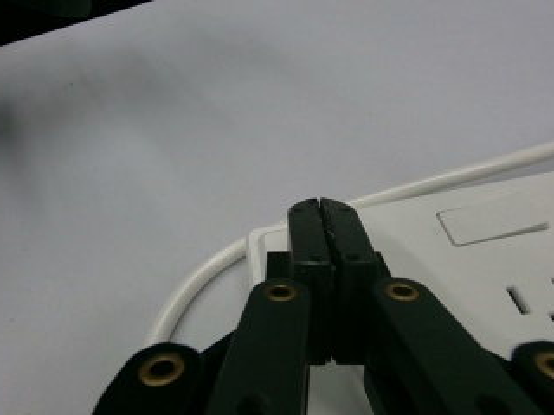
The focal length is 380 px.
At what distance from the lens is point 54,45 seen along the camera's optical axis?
0.314 metres

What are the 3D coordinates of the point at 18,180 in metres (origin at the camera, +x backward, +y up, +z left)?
(-0.202, 0.014, 0.137)

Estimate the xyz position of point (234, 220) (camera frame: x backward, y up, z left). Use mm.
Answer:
(-163, -6, 18)

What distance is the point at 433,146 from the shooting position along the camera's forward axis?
6.96 inches

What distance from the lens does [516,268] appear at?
103mm

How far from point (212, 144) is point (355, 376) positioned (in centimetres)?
14.4

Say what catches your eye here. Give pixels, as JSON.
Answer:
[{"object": "cable", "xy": [440, 180]}]

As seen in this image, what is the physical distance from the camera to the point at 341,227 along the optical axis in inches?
3.43

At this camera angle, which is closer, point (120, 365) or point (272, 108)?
point (120, 365)

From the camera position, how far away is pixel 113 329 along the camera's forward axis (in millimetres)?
137

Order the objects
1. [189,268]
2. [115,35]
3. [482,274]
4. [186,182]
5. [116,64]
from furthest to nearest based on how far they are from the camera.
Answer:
1. [115,35]
2. [116,64]
3. [186,182]
4. [189,268]
5. [482,274]

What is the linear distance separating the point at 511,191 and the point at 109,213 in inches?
6.48

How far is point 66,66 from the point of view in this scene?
0.286m

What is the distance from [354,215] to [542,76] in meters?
0.183

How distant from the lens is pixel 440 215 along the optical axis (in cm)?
11.9

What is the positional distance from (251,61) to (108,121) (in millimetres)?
101

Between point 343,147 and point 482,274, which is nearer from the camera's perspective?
point 482,274

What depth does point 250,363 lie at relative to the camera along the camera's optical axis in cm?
5.4
